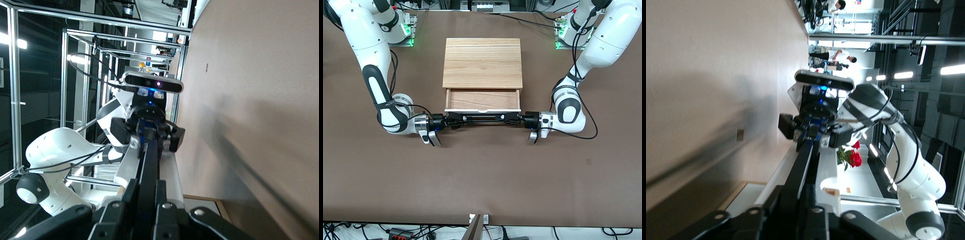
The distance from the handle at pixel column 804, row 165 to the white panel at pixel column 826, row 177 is 5.7cm.
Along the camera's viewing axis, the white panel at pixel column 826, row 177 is 22.6cm out.
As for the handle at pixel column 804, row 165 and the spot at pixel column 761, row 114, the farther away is the spot at pixel column 761, row 114.
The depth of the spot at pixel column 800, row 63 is 111.3cm.
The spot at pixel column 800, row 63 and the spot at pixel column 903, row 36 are 71.0cm apart.
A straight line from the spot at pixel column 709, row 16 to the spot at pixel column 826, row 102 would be 21.8cm long.
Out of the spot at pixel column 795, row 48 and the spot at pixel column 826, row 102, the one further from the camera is the spot at pixel column 795, row 48.
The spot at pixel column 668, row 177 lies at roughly 21.7cm from the camera.
